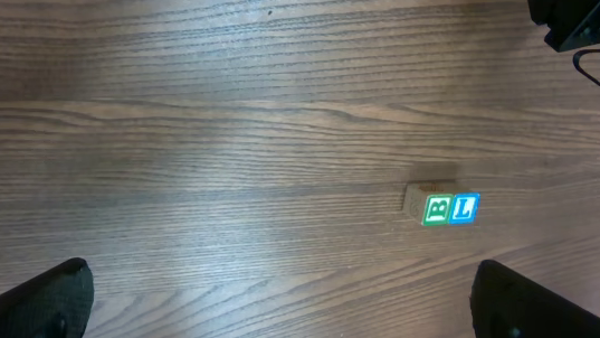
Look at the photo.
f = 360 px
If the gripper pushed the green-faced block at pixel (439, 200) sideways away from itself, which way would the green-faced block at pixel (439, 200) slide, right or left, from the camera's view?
right

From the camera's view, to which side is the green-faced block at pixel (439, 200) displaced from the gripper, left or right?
right

